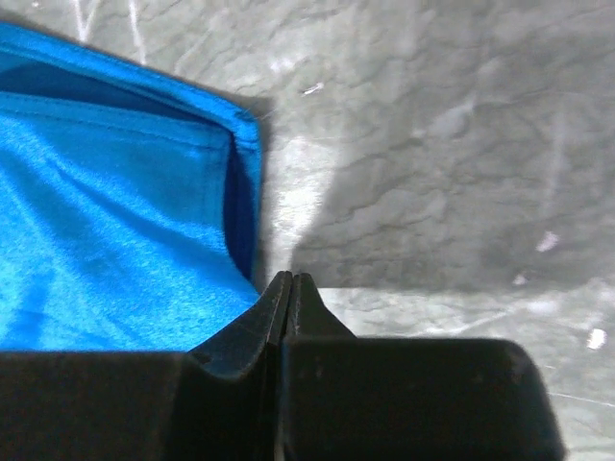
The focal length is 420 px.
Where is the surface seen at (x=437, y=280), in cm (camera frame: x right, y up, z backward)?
(4.3, -1.7, -13.6)

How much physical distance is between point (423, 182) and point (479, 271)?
34 mm

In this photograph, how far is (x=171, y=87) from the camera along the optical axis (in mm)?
129

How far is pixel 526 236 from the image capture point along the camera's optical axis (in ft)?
0.390

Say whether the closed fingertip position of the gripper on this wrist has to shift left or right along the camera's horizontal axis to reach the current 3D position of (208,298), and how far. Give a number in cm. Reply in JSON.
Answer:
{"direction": "left", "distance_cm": 3.3}

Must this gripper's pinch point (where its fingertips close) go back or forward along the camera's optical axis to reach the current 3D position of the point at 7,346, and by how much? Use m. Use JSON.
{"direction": "forward", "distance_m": 0.100}

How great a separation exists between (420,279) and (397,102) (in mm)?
59

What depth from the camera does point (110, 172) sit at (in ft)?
0.459

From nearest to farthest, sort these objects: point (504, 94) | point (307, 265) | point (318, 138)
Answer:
point (504, 94) → point (318, 138) → point (307, 265)

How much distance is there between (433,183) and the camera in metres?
0.120

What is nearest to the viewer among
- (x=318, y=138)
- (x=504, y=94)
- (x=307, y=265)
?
(x=504, y=94)

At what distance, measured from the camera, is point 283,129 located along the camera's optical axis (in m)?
0.126

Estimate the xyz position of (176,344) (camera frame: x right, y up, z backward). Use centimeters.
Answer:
(-5.6, -4.9, -17.8)

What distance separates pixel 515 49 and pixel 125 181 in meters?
0.121

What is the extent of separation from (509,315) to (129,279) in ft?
0.459

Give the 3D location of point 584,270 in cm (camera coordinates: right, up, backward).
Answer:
(8.0, -1.1, -11.8)

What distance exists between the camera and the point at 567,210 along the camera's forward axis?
112 mm

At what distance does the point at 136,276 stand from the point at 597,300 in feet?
0.519

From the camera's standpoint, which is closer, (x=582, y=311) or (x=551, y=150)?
(x=551, y=150)

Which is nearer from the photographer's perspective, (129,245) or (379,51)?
(379,51)

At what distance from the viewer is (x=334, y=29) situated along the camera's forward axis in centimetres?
10.7

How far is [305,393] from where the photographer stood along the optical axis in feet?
0.103

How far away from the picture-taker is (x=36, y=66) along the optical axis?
0.139 meters

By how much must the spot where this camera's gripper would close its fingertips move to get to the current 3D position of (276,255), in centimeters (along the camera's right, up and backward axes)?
(-0.7, 0.9, -0.4)

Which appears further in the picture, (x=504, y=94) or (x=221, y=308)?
(x=221, y=308)

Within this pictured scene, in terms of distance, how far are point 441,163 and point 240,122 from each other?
0.197 feet

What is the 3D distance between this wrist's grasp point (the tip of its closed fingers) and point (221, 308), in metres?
0.033
